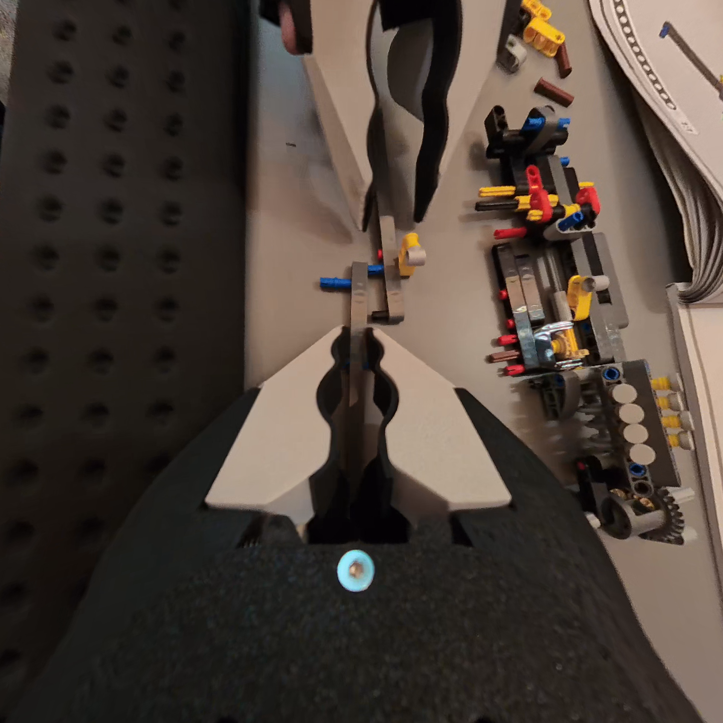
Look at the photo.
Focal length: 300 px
Input: What is the distance between the camera and the black perforated board near (98, 273)? No need to be exact.
Output: around 0.13 m
Input: Could you check which is nearer to the camera, the open instruction booklet near (665, 98) or pixel (364, 163)?
Output: pixel (364, 163)
Input: Which is farther away in this picture, pixel (281, 125) or pixel (370, 16)?
Output: pixel (281, 125)
Input: What depth would a depth sensor at the camera report for the large Lego build near (567, 313)? No need to be exact.
Output: around 0.16 m
Input: Which of pixel (49, 66) and pixel (705, 467) is at the front, depth-wise?
Output: pixel (49, 66)
